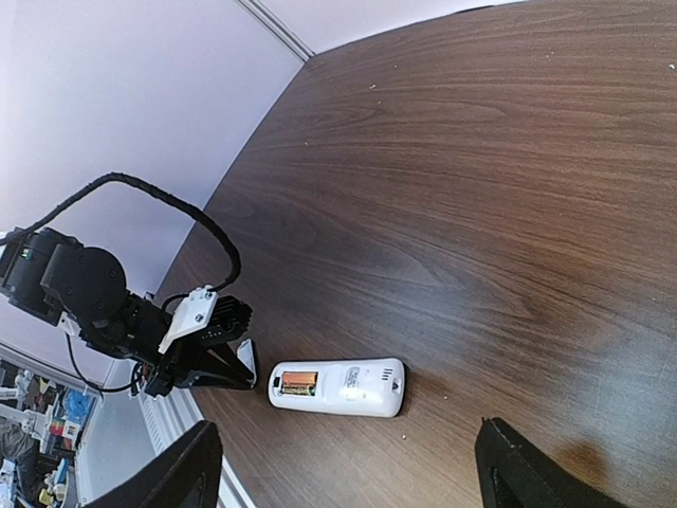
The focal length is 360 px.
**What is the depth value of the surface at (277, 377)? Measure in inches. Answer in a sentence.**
The surface at (277, 377) sits 12.7 in from the camera.

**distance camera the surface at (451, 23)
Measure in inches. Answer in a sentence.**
Relative to the camera, the surface at (451, 23) sits at a depth of 18.6 in.

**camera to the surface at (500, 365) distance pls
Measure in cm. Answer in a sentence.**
The surface at (500, 365) appears at a camera distance of 21.8 cm.

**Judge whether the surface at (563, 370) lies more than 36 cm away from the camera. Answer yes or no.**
no

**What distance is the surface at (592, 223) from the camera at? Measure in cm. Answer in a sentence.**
Seen from the camera, the surface at (592, 223) lies at a depth of 21.5 cm.

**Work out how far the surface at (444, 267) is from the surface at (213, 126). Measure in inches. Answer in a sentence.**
The segment joining the surface at (444, 267) and the surface at (213, 126) has a length of 27.3 in.

